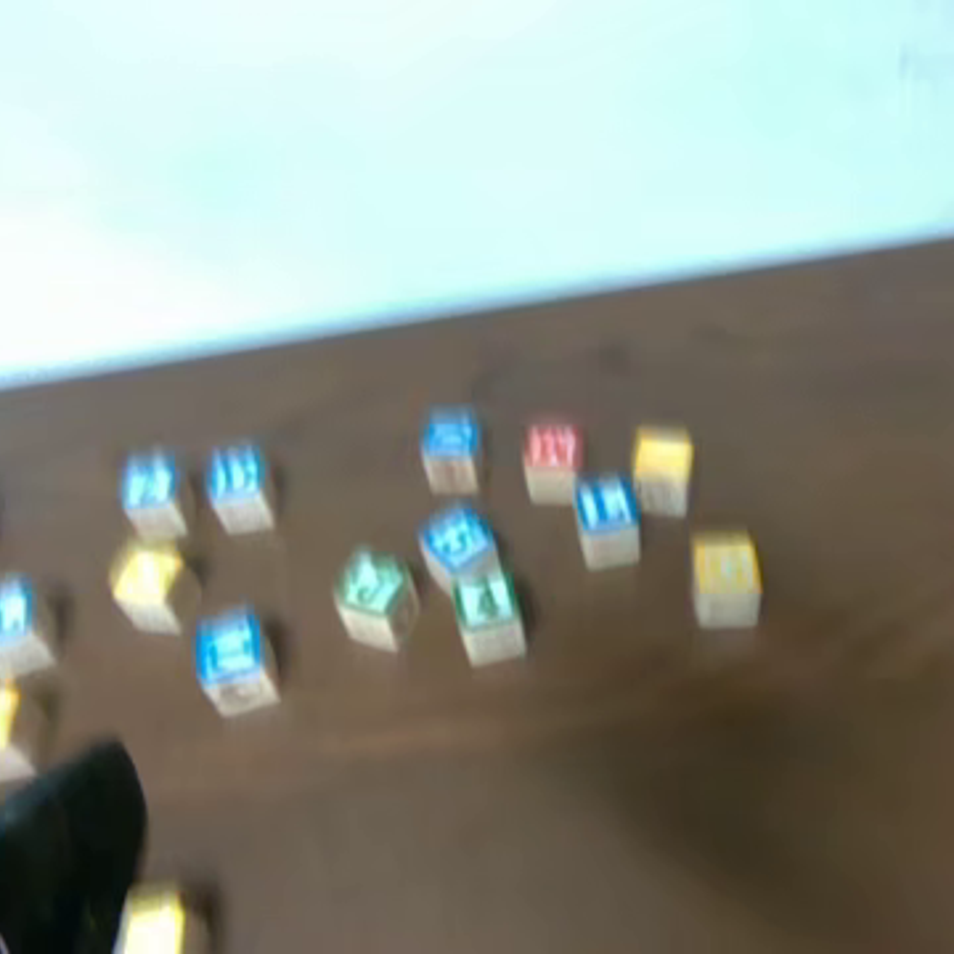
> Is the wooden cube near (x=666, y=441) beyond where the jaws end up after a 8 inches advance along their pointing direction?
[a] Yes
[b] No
a
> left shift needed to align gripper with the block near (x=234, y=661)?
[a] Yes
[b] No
a
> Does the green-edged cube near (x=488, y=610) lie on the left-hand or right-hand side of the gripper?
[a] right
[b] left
b
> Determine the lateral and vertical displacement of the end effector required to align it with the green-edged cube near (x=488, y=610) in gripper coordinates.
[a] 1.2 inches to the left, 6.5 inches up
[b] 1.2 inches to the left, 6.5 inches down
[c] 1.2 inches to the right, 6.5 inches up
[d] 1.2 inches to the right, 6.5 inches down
b
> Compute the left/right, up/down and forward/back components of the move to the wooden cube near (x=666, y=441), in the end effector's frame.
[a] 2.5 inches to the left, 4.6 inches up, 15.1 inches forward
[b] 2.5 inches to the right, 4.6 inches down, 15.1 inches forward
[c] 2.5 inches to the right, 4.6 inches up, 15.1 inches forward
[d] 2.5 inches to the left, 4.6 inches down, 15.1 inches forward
b
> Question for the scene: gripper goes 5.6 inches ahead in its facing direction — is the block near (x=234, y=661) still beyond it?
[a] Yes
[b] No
a
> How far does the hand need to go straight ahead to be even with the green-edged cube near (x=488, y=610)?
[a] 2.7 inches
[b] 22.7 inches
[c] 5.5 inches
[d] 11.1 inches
d
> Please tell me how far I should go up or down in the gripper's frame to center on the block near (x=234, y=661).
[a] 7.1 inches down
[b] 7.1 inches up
a
